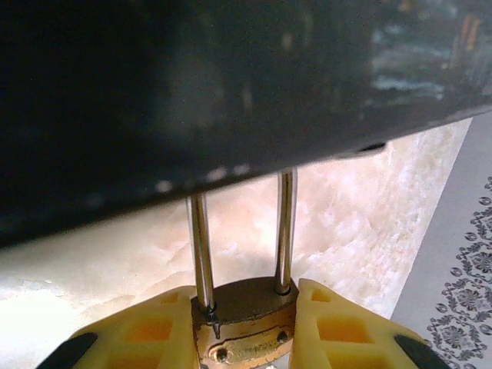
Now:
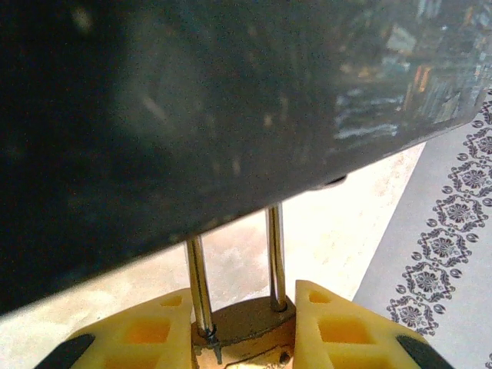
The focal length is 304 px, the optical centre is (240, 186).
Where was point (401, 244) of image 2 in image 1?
[439, 260]
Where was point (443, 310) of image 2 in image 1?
[490, 331]
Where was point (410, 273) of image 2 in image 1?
[450, 290]
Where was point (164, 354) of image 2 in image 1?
on the gripper
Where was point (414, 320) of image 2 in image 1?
[459, 341]
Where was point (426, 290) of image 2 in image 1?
[469, 308]
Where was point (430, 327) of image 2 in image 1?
[478, 349]
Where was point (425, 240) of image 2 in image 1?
[465, 255]
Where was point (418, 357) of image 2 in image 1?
on the gripper
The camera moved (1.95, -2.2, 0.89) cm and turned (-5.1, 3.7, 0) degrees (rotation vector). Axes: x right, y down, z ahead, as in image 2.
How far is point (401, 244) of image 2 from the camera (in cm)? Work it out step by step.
Same point in image 1: (439, 260)
Lens distortion: small
With the camera's turn undone = (439, 260) rotated by (5.1, -3.7, 0) degrees = (409, 230)
Shift in y = 230 − 244 = -14 px
Pixels from centre = 230 − 186 = 44 px
Depth = (focal length × move down − pixels from centre × move ahead) ÷ shift = (304 × (-2.2) − 44 × 0.89) ÷ (-14) = (-668.8 − 39.16) ÷ (-14) = -707.96 ÷ (-14) = 50.6 cm
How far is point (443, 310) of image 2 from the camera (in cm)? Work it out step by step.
Same point in image 1: (490, 331)
Lens distortion: small
With the camera's turn undone = (490, 331) rotated by (5.1, -3.7, 0) degrees = (451, 293)
Shift in y = 293 − 310 = -17 px
Pixels from centre = 293 − 186 = 107 px
Depth = (focal length × move down − pixels from centre × move ahead) ÷ shift = (304 × (-2.2) − 107 × 0.89) ÷ (-17) = (-668.8 − 95.23) ÷ (-17) = -764.03 ÷ (-17) = 44.9 cm
